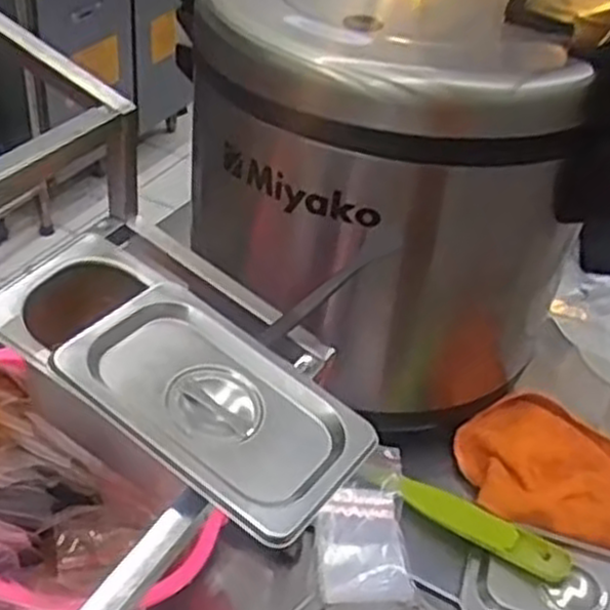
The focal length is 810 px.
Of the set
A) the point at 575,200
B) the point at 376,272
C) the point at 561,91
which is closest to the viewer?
the point at 561,91

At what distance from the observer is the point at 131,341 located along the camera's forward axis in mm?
480

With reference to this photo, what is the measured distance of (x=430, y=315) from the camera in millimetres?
750

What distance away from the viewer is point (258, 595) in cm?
65.1

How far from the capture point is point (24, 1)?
1.988 meters

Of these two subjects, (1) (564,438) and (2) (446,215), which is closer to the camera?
(2) (446,215)

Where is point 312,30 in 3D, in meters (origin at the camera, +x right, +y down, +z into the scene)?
(0.005, -0.204, 0.622)

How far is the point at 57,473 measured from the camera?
1.859ft

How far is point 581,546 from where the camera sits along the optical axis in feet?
2.217

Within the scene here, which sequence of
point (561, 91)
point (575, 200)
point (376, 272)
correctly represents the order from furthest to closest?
point (575, 200), point (376, 272), point (561, 91)

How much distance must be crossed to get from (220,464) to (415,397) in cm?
38.0

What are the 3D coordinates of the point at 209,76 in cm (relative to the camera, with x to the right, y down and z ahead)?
(-8.1, -19.2, 69.7)

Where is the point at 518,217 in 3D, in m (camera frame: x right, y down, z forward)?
(0.176, -0.071, 0.685)

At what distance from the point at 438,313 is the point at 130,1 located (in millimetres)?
1914

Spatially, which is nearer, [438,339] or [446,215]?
[446,215]

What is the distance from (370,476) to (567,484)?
0.170m

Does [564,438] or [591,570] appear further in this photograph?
[564,438]

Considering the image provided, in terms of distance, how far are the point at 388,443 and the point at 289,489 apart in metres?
0.315

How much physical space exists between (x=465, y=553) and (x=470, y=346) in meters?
0.198

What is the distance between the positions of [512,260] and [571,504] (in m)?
0.217

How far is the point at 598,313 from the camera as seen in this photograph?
36.88 inches

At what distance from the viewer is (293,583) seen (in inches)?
25.86

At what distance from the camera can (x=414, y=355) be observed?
30.17 inches
